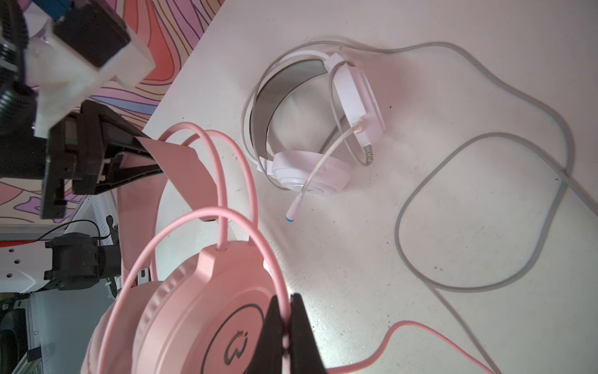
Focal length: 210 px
Can you estimate how far point (96, 141) is from point (249, 48) in mm? Leave out the unit.
353

Camera distance of point (534, 251) in mm? Leave out the unit.
207

What's the distance from my viewpoint to point (40, 328) in mm? Leave out the unit.
626

Distance from camera to point (249, 48): does it exceed 250mm? Return a boolean.
true

camera to point (476, 245) distance pls
(in mm) Leave out the unit.
226

Point (96, 141) or point (92, 304), which one's closer?
point (96, 141)

Point (40, 328) and point (148, 193): distance in mm? Leave out the unit.
805

What depth would a depth sensor at the camera report for point (148, 193) in mm? Leave out the unit.
236

